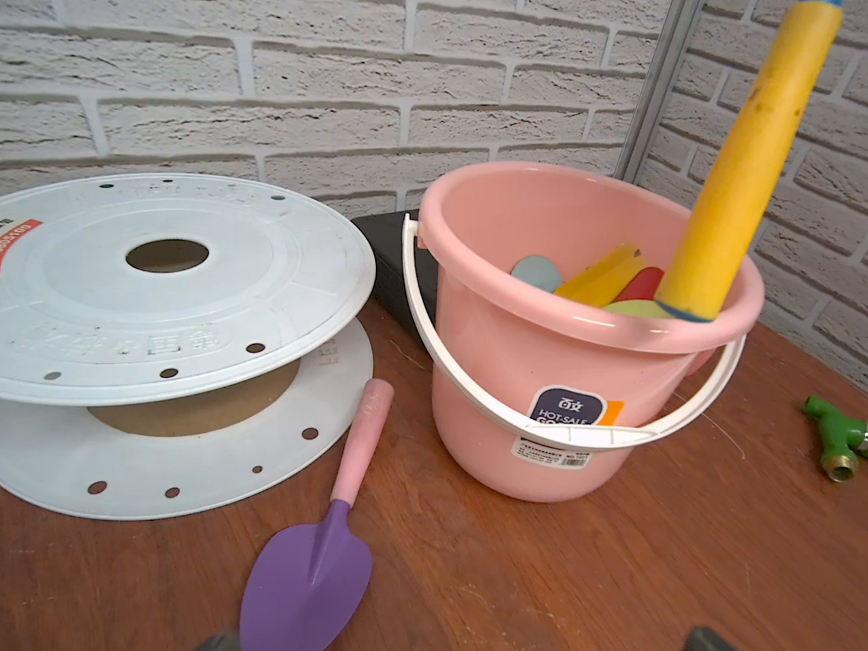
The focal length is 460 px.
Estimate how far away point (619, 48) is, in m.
0.631
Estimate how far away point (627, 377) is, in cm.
25.0
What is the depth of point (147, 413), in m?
0.324
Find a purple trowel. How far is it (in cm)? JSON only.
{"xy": [307, 582], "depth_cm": 28.3}
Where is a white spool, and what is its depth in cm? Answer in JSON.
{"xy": [26, 303], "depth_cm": 27.7}
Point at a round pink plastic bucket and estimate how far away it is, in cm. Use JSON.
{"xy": [552, 375], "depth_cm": 25.3}
